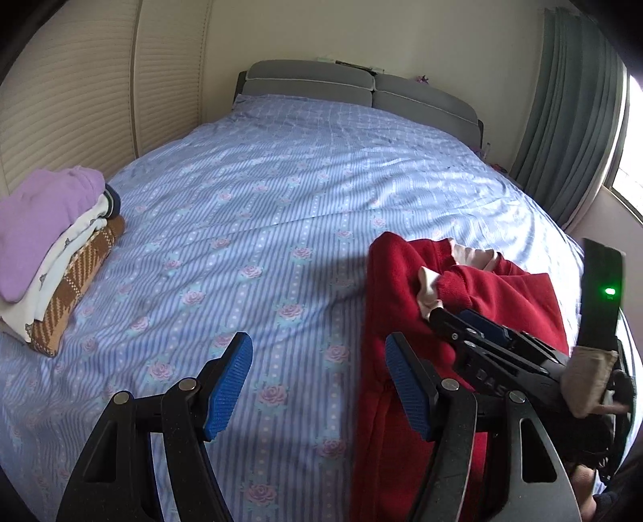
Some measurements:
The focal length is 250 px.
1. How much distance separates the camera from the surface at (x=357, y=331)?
23.4 centimetres
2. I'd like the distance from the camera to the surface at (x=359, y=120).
104.1 centimetres
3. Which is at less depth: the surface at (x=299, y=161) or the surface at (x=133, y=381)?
the surface at (x=133, y=381)
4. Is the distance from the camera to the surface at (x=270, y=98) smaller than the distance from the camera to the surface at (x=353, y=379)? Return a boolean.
false
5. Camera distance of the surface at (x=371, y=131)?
94.3 centimetres
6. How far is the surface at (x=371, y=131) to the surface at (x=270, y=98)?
76.0 centimetres
